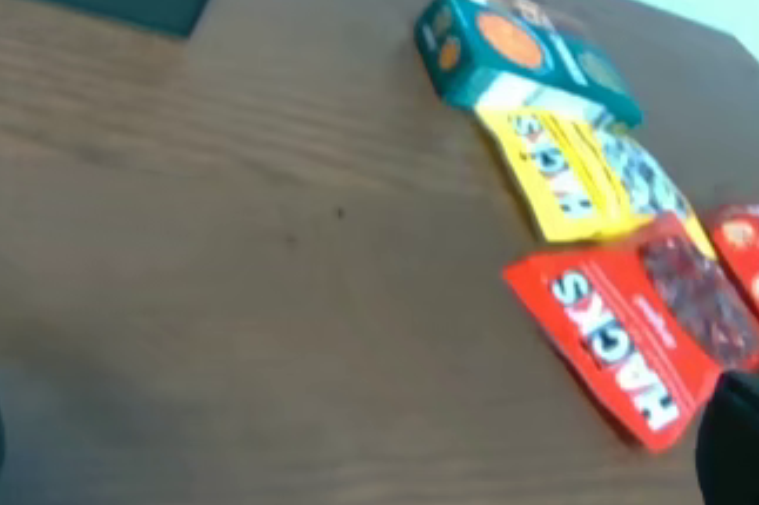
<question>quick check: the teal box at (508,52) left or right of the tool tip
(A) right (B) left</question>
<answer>(A)</answer>
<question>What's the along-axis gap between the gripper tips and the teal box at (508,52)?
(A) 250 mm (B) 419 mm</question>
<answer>(B)</answer>
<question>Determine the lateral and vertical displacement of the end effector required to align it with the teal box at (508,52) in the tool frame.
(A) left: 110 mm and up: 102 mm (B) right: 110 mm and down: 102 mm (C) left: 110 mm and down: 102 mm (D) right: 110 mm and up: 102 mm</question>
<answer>(B)</answer>
